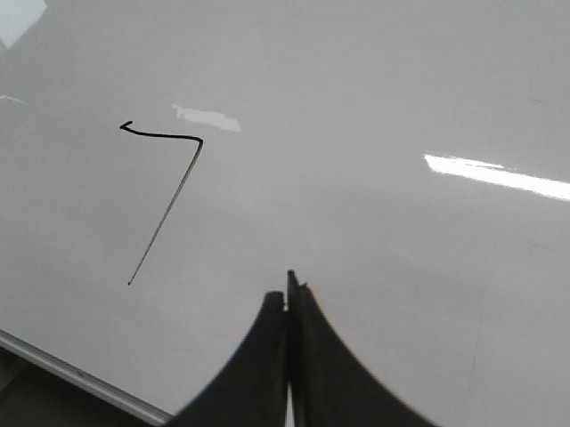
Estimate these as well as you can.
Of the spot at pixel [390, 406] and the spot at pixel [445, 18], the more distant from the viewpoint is the spot at pixel [445, 18].
